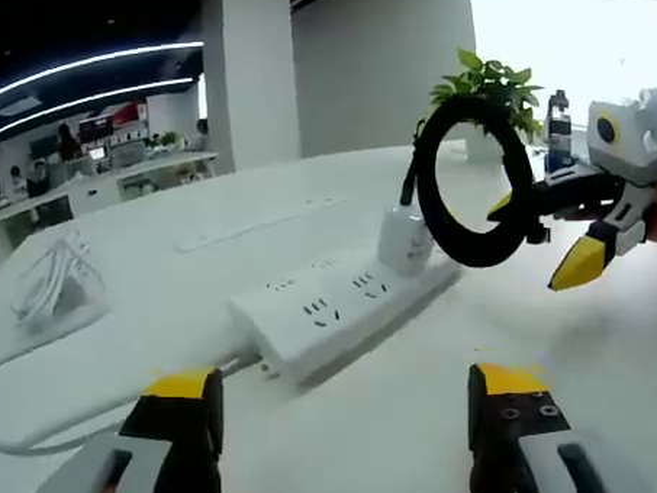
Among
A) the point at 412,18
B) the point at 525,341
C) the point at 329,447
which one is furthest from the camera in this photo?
the point at 412,18

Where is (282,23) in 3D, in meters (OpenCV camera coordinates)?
(-0.462, -2.093, 2.333)

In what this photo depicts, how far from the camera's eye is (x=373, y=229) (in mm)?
407

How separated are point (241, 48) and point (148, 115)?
3.407 m

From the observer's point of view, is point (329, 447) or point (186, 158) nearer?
point (329, 447)

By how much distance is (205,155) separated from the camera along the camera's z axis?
2.279m

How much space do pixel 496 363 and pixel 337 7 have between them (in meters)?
3.637

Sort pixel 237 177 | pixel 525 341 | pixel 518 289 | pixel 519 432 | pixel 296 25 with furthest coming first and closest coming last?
pixel 296 25, pixel 237 177, pixel 518 289, pixel 525 341, pixel 519 432

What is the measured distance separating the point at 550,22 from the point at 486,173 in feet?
6.110

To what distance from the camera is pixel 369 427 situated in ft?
0.473

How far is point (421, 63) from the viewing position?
2226 millimetres

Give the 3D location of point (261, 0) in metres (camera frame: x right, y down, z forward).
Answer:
(-0.646, -2.255, 2.125)

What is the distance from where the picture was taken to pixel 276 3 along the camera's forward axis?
7.266ft

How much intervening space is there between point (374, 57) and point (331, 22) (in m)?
0.819

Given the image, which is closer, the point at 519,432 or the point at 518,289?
the point at 519,432

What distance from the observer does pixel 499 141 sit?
14.1 centimetres

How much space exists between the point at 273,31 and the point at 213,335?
2967 millimetres

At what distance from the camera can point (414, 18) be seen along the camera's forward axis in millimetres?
2070

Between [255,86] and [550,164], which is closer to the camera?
[550,164]

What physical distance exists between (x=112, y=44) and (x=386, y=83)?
12.502 ft

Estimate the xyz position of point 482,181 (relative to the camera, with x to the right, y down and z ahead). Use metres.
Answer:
(0.350, -0.144, 0.628)

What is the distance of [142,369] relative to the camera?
18.6cm

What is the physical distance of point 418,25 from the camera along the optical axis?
6.819 ft
